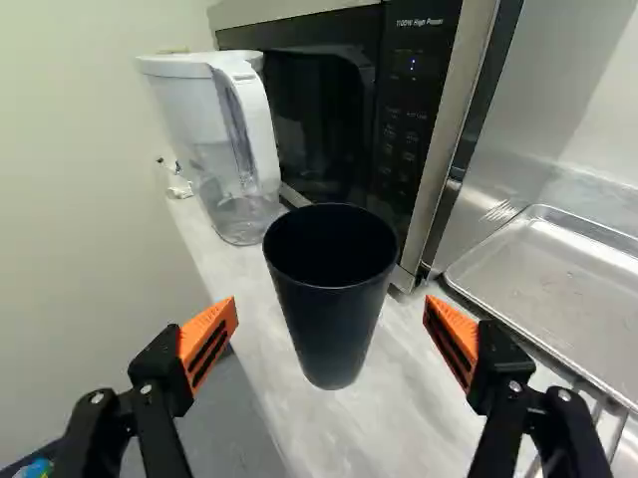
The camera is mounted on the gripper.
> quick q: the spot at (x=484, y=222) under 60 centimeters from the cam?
Yes
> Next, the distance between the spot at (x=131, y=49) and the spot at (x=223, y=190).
They're about 421 millimeters apart.
